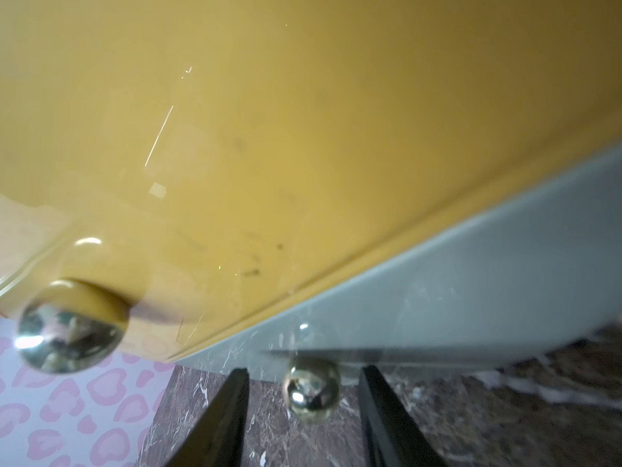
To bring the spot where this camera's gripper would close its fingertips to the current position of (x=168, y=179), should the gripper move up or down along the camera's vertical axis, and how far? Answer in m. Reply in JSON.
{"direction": "up", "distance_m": 0.059}

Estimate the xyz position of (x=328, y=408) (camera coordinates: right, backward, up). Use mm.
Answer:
(6, -92, -57)

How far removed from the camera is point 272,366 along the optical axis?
12.7 cm

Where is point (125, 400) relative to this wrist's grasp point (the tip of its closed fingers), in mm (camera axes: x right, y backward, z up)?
(-418, -476, -301)

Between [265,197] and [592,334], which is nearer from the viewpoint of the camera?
[265,197]

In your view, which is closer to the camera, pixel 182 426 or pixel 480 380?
pixel 480 380

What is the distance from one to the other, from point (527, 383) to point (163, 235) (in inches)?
5.03

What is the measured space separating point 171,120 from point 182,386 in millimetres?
551

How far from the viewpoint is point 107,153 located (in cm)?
4.1

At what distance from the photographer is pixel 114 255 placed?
59 millimetres

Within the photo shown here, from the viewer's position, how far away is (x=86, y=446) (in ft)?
1.746

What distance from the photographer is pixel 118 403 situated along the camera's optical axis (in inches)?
22.23

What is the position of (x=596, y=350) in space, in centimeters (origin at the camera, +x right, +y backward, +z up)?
(9.1, -8.8, -3.5)

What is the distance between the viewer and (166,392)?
1.793 feet

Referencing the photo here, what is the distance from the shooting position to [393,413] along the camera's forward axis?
68 mm

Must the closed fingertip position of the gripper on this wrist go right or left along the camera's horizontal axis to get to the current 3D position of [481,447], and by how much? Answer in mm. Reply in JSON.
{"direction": "right", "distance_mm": 68}

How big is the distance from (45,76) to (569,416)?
151 millimetres

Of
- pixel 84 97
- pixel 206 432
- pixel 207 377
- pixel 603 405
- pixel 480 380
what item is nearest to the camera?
pixel 84 97

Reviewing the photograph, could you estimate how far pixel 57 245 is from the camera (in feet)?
0.196

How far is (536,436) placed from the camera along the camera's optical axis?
3.57 inches

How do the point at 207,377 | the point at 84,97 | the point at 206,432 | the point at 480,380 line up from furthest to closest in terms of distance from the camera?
1. the point at 207,377
2. the point at 480,380
3. the point at 206,432
4. the point at 84,97

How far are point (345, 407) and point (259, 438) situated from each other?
0.091 m

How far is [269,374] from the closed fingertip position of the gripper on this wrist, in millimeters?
55

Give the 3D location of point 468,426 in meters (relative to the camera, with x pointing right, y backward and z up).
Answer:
(0.062, -0.107, -0.071)

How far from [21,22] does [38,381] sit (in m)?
0.762

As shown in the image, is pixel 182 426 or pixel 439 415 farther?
pixel 182 426
